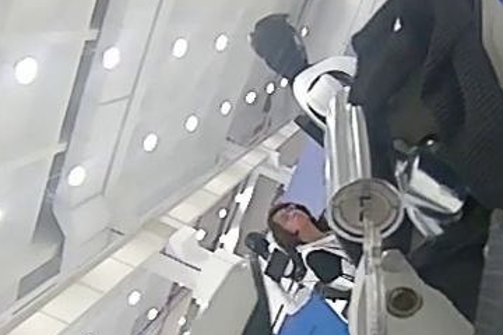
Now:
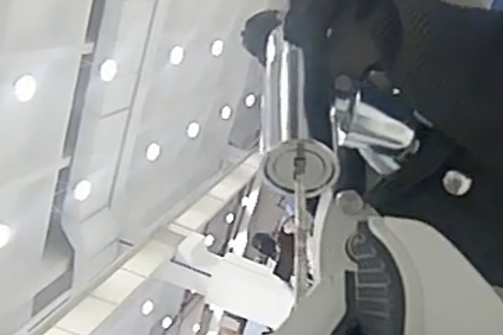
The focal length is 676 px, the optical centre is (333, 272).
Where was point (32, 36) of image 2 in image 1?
[37, 19]
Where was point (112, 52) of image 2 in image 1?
[116, 40]
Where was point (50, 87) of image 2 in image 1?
[51, 71]
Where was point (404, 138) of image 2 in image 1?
[452, 206]
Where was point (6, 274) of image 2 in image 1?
out of view
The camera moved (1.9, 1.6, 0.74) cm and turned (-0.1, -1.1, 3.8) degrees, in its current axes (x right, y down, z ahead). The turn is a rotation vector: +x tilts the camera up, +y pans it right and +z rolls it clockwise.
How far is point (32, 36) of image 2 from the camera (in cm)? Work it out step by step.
In image 1: (37, 19)
Lens distortion: too large to triangulate
Depth by eye ≈ 447.4 cm
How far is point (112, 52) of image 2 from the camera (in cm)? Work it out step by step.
In image 1: (116, 40)
Lens distortion: too large to triangulate
Depth by eye ≈ 539.5 cm
